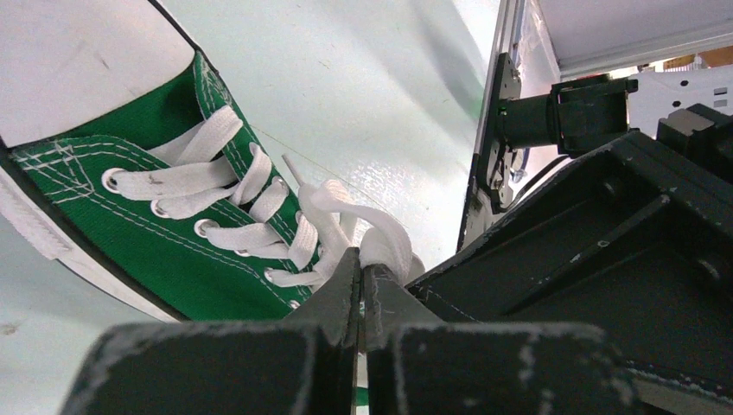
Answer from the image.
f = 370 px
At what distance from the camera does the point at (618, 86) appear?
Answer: It's roughly 361 millimeters from the lens.
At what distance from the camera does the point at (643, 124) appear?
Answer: It's roughly 357 millimeters from the lens.
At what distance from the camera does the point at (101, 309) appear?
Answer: It's roughly 154 millimeters from the lens.
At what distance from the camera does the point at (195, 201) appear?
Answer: It's roughly 133 millimeters from the lens.
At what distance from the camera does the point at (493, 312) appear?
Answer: It's roughly 103 millimeters from the lens.
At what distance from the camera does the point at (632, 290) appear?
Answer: It's roughly 91 millimeters from the lens.
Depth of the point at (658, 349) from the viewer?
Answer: Approximately 82 millimeters.
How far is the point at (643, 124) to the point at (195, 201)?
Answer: Best guess: 406 millimeters.
